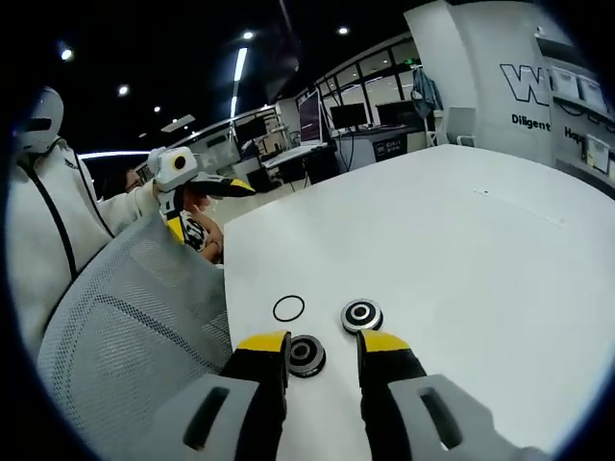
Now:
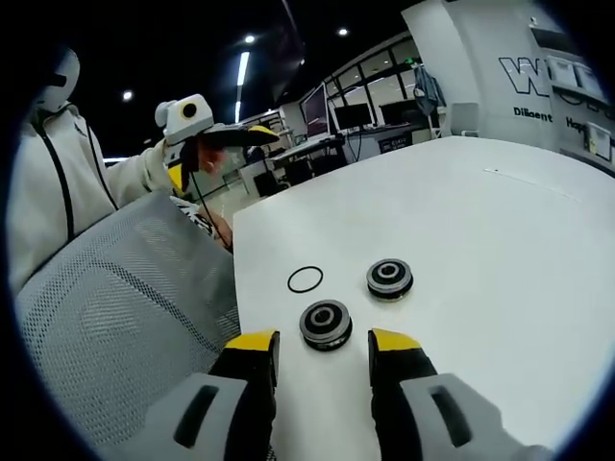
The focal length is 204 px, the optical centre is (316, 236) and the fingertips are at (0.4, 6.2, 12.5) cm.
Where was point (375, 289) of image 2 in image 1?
[348, 329]
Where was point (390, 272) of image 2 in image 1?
[362, 313]
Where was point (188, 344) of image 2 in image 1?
[188, 366]
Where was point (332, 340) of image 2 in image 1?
[310, 370]
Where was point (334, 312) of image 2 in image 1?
[310, 347]
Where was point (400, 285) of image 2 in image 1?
[371, 324]
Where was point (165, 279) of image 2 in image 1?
[162, 305]
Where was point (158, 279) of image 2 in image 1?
[155, 306]
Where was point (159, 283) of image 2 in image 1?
[156, 310]
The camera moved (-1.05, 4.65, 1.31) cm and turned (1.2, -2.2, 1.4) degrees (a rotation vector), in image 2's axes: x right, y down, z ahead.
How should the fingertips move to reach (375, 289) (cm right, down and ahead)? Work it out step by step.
In image 1: (348, 329)
Lens distortion: too large to triangulate
Depth ≈ 16.9 cm
Right of the camera ≈ 5.1 cm
Down from the camera ≈ 4.7 cm
Offset = (right, down, depth) - fingertips = (5.1, 4.7, 16.9) - (0.4, 6.2, 12.5) = (4.7, -1.5, 4.4) cm
Between the fingers? no
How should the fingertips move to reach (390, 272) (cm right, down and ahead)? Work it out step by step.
In image 1: (362, 313)
Lens distortion: too large to triangulate
Depth ≈ 17.5 cm
Right of the camera ≈ 6.7 cm
Down from the camera ≈ 3.3 cm
Offset = (right, down, depth) - fingertips = (6.7, 3.3, 17.5) - (0.4, 6.2, 12.5) = (6.3, -2.9, 5.0) cm
Between the fingers? no
